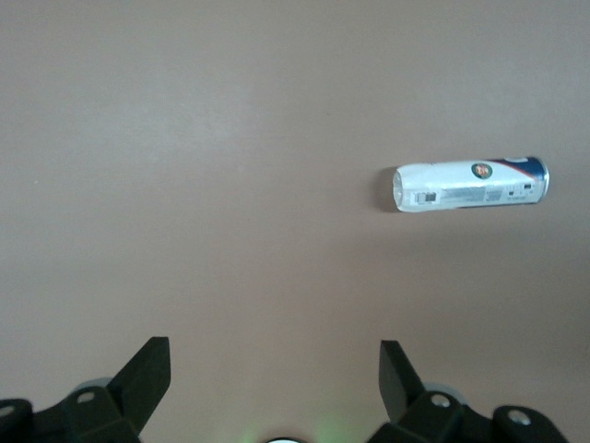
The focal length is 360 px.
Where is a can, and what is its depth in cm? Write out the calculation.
Location: (470, 184)
Edges: (392, 189), (549, 179)
Span in the image = sqrt((549 - 392)^2 + (189 - 179)^2) = 157 px
Actual span: about 22.8 cm
Distance from the camera = focal length * actual span / span in the image = 360 * 22.8 / 157 = 52.3 cm
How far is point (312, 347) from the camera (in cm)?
65.8
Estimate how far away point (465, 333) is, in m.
0.648
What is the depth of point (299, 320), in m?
0.648
